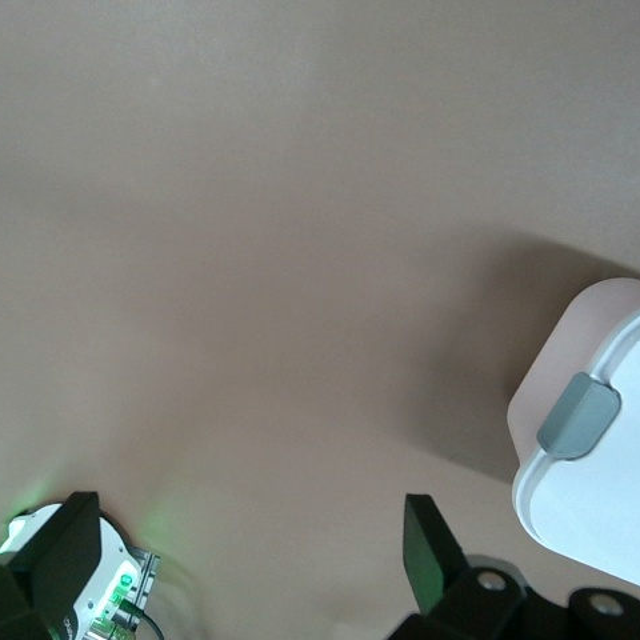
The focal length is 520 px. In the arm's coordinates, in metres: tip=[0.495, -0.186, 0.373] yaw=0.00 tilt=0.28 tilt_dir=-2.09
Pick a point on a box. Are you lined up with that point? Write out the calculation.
Box: pixel (615, 440)
Going straight down, the gripper lands at: (325, 266)
Error right in the image ~ 0.221 m
Error up in the image ~ -0.093 m
Image right, in the arm's axes = (cos(yaw), sin(yaw)) = (cos(0.00), sin(0.00)) = (1.000, 0.000)
Image up, in the arm's axes = (-sin(yaw), cos(yaw)) = (0.000, 1.000)
Move = error right * image right + error up * image up = 0.221 * (1.000, 0.000) + (-0.093) * (0.000, 1.000) = (0.221, -0.093) m
New position = tip + move = (0.495, -0.186) + (0.221, -0.093) = (0.716, -0.279) m
Distance to move = sqrt(0.221**2 + (-0.093)**2) = 0.240 m
Lined up (within 0.02 m)? 0.240 >= 0.02, so no
